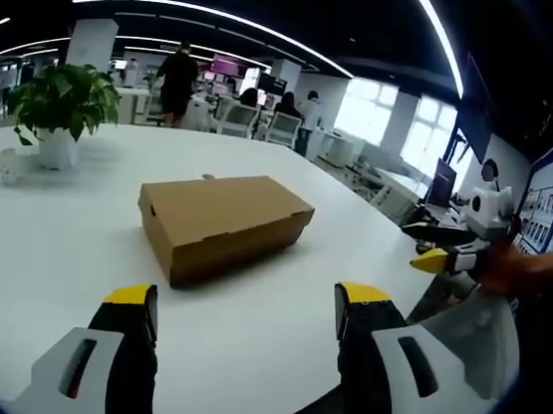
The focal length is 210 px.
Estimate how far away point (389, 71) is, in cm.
358.7
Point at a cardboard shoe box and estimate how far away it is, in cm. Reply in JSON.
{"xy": [207, 226], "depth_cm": 28.0}
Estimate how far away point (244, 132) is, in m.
2.867
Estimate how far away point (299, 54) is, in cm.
517.8
